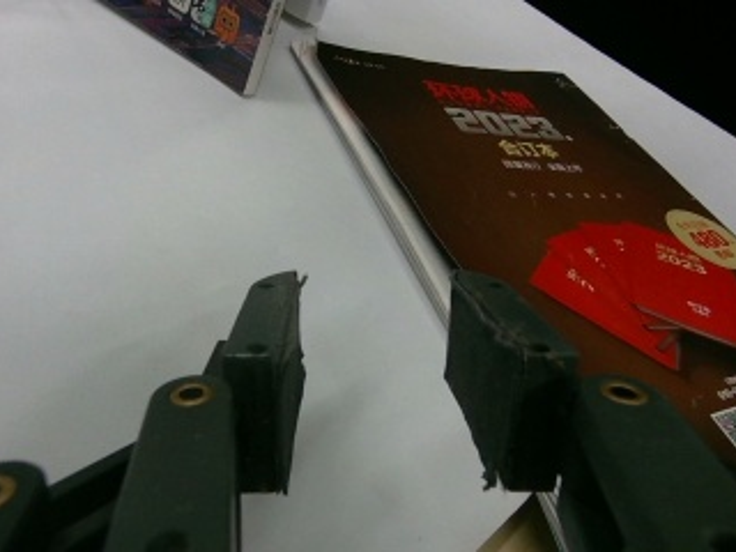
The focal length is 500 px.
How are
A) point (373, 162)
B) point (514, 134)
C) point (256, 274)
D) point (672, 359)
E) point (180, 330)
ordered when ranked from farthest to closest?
point (514, 134), point (373, 162), point (672, 359), point (256, 274), point (180, 330)

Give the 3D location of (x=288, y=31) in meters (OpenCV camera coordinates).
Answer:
(-0.048, -0.148, 0.299)

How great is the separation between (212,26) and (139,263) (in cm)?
13.6

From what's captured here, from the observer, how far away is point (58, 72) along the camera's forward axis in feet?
0.653

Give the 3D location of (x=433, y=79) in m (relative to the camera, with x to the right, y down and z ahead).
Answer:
(0.039, -0.117, 0.301)

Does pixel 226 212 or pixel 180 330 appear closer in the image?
pixel 180 330

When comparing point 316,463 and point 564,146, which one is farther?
point 564,146

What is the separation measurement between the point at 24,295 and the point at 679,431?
0.148 meters

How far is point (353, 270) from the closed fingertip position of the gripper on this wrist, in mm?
67

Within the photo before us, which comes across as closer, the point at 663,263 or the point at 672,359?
the point at 672,359

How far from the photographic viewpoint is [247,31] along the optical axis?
22.1 centimetres

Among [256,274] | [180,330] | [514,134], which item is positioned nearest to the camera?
[180,330]

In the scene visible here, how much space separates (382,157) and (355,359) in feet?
0.352

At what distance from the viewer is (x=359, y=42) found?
322mm

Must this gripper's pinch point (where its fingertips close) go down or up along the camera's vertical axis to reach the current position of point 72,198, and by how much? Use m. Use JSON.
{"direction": "up", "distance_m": 0.033}

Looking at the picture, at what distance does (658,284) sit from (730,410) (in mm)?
61

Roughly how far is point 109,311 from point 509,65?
1.131 ft

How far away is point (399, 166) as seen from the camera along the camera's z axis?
22.2 centimetres

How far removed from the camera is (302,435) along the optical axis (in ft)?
0.429

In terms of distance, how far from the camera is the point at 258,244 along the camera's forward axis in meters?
0.172

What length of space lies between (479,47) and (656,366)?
28.6cm

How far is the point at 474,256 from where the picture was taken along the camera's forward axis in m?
0.197

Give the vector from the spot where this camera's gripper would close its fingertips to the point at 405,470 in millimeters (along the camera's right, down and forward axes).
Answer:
(8, 44, 20)

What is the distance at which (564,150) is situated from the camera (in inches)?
11.45

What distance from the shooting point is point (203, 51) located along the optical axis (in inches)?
9.16

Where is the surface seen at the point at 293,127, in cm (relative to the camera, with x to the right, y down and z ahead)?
(-3.5, -6.9, 23.0)

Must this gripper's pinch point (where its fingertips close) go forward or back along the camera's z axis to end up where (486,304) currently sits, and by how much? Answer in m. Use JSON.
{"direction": "back", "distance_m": 0.026}
